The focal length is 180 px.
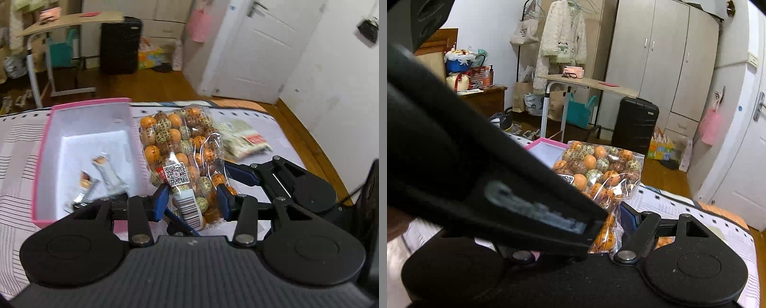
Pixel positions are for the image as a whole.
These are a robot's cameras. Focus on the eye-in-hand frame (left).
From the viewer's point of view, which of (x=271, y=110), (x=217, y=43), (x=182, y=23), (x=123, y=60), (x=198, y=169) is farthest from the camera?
(x=271, y=110)

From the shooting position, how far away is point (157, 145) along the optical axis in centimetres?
15.3

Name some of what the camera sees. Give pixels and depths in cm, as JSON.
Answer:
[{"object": "pink box", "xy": [47, 147], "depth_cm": 27.7}, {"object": "flat pale snack packet", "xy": [246, 140], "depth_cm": 48.2}, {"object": "white door", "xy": [256, 47], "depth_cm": 122.6}]

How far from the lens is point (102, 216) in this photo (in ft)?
0.231

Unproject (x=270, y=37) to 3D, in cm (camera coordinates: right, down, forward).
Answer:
(65.7, -91.2, 116.1)

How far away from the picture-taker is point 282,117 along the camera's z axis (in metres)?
1.708

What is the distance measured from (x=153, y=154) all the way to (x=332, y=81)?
1.727 m

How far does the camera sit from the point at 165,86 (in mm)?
1473

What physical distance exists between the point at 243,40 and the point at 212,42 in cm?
25.2

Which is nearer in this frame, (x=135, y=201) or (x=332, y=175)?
(x=135, y=201)

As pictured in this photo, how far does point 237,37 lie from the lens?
3.716ft

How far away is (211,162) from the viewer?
0.508 ft

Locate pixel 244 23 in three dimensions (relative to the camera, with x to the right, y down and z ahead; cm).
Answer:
(39.2, -91.4, 104.0)

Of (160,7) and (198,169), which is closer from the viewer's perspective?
(198,169)

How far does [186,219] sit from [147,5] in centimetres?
171.1

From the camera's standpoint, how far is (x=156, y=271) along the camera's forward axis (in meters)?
0.044

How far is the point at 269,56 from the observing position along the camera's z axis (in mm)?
1314

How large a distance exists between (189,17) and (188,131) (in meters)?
1.728
